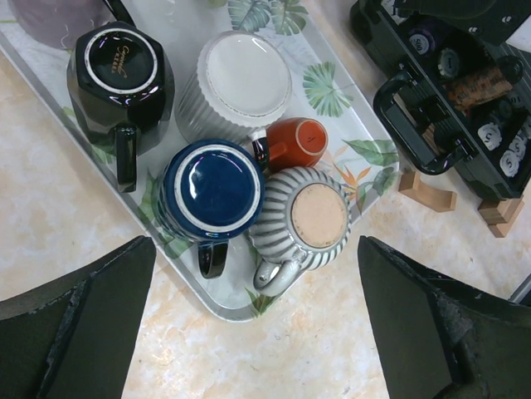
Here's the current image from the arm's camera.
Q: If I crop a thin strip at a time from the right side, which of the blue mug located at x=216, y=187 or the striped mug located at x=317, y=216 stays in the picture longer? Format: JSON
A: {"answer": "the blue mug"}
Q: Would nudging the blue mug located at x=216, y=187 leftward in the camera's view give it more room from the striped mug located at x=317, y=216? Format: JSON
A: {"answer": "yes"}
